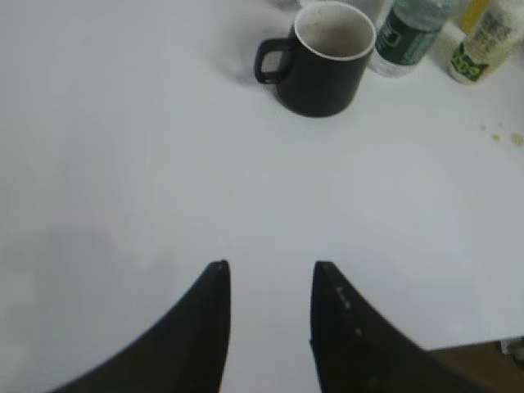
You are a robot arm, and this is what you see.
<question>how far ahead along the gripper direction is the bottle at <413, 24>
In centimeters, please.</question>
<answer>34.4 centimeters.</answer>
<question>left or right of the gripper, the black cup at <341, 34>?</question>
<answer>Right.</answer>
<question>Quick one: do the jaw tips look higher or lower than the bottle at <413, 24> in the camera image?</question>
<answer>Lower.</answer>
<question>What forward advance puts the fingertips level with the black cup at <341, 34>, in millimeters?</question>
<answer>359 millimeters.</answer>
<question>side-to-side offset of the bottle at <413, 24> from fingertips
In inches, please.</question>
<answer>5.9 inches right.</answer>
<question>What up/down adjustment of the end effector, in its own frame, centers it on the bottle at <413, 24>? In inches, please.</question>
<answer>3.1 inches up.</answer>
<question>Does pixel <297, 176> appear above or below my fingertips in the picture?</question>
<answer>Above.</answer>
